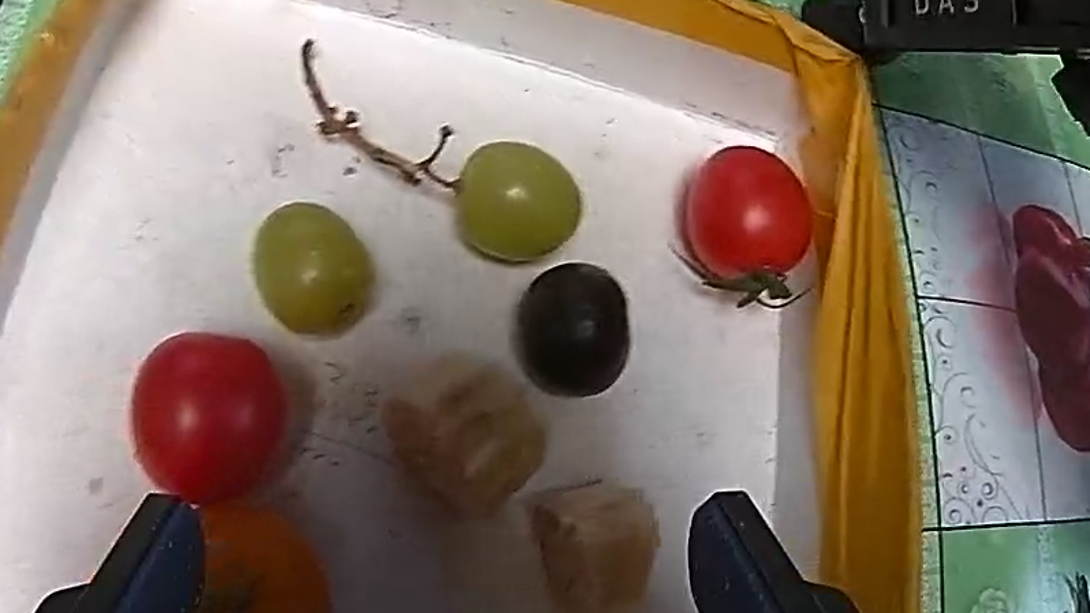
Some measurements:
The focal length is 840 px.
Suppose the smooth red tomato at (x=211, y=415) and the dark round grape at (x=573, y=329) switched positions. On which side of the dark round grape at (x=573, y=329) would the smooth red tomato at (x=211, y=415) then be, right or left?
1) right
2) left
1) right
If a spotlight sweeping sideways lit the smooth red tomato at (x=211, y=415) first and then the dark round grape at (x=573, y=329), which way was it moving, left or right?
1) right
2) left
1) right
